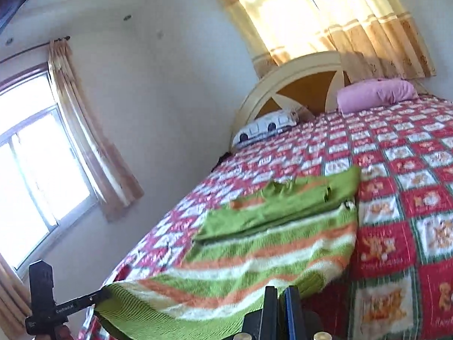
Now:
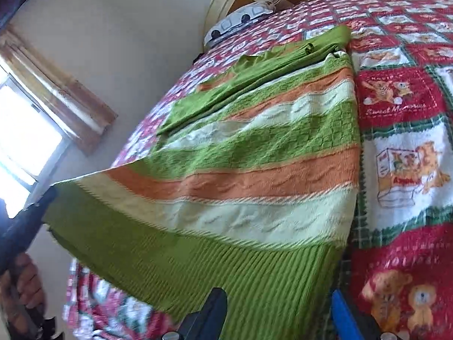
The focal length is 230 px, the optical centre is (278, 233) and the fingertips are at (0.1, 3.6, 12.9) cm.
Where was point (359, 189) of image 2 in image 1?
[350, 322]
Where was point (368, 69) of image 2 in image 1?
[368, 225]
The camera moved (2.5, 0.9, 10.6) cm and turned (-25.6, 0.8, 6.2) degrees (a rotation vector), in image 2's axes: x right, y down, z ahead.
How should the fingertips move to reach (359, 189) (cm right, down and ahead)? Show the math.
In image 1: (350, 322)
Lens distortion: too large to triangulate
Estimated depth ≈ 14.7 cm
Right of the camera ≈ 5.5 cm
Down from the camera ≈ -3.0 cm
From the fingertips = (right, down, depth) - fingertips = (5.5, -3.0, 14.7) - (0.1, 3.6, 12.9) = (5.4, -6.6, 1.8) cm
Would closing now pinch that exact spot? no
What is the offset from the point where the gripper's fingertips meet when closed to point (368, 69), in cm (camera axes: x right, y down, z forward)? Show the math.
In image 1: (368, 225)
Lens distortion: too large to triangulate
Estimated depth ≈ 19.2 cm
Right of the camera ≈ 10.0 cm
Down from the camera ≈ -18.2 cm
From the fingertips = (right, down, depth) - fingertips = (10.0, -18.2, 19.2) - (0.1, 3.6, 12.9) = (9.9, -21.8, 6.3) cm
Would closing now pinch that exact spot? no
